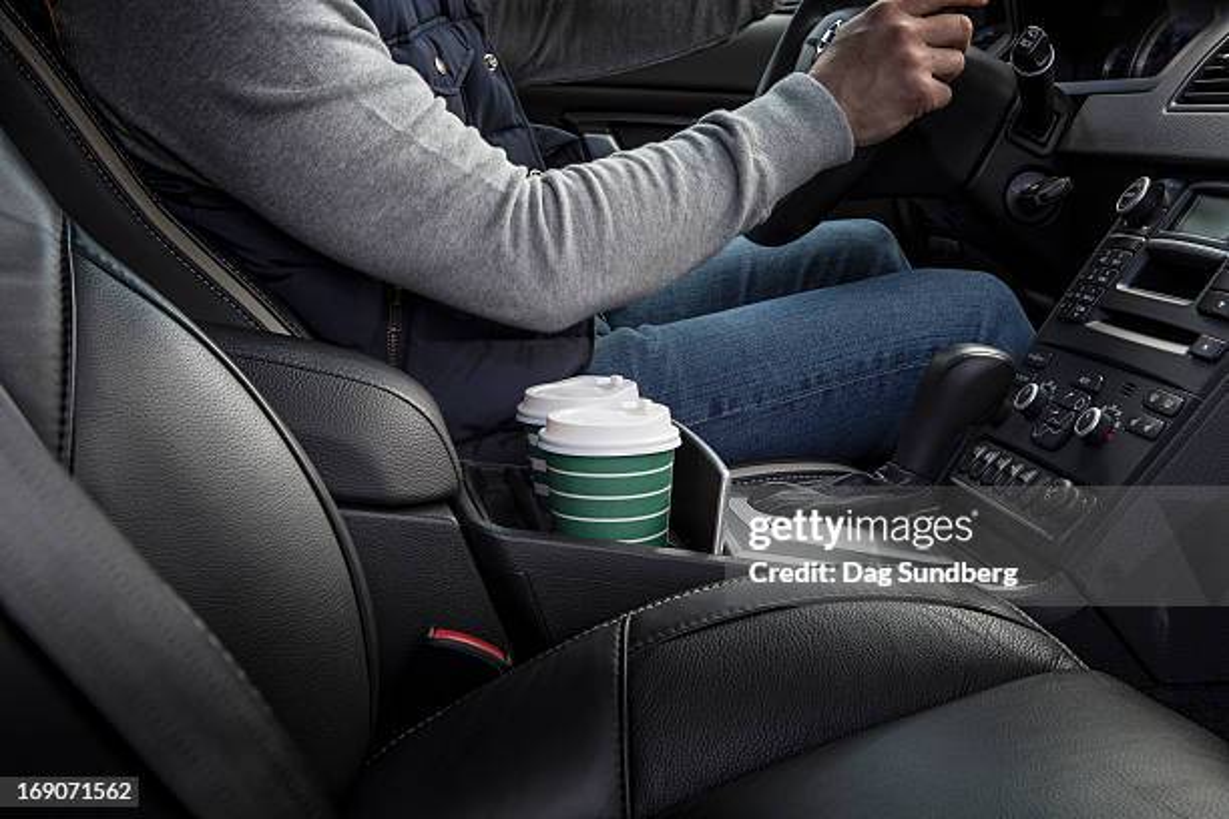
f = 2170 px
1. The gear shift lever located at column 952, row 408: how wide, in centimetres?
5.2
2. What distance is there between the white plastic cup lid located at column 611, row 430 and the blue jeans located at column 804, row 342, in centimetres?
33.6
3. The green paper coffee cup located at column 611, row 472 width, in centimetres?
8.7
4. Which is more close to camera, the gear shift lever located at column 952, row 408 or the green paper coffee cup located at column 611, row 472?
green paper coffee cup
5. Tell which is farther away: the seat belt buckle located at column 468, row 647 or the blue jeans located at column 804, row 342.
blue jeans
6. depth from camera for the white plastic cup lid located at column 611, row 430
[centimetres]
135.3
